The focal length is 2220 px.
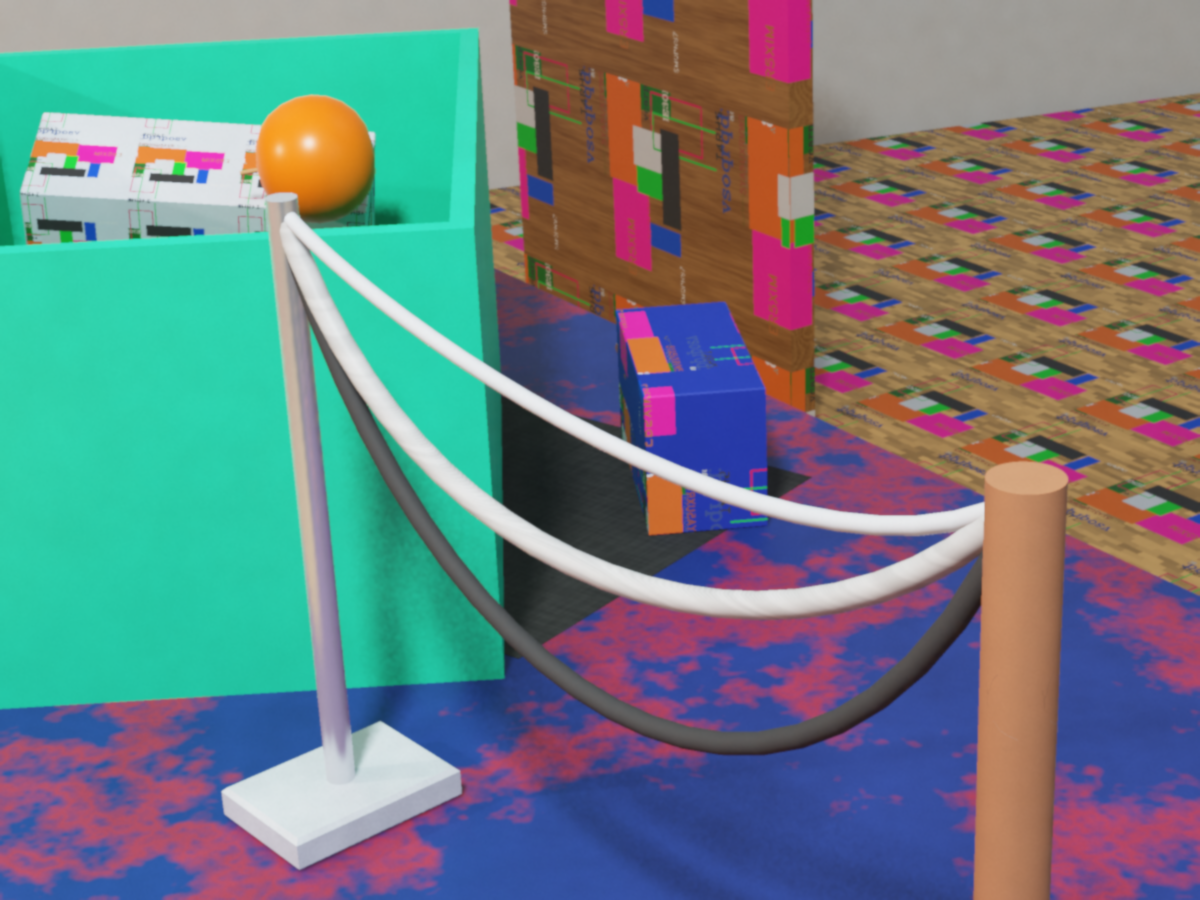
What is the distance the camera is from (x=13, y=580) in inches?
39.65

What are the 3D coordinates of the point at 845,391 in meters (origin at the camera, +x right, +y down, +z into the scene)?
(0.375, -0.089, 3.394)

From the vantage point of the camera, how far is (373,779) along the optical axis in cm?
93.2

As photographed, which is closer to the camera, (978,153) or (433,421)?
(433,421)

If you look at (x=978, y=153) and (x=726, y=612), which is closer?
(x=726, y=612)

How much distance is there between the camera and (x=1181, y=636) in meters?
1.047

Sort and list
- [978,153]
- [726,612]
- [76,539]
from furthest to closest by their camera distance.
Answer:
[978,153]
[76,539]
[726,612]

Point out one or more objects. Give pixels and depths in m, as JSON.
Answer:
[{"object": "box", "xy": [691, 412], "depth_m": 1.148}]

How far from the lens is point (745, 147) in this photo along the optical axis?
312.0 centimetres

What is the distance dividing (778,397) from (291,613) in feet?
7.309

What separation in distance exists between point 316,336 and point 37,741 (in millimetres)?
282

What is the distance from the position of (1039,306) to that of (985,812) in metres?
3.173

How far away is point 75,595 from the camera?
101.1cm

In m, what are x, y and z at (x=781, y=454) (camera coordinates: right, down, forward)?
(0.104, 0.003, 1.267)

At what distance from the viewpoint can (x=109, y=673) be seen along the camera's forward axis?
1.028m

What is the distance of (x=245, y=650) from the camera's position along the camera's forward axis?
102.6 centimetres

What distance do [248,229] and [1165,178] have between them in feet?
11.223

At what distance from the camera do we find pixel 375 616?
1022mm
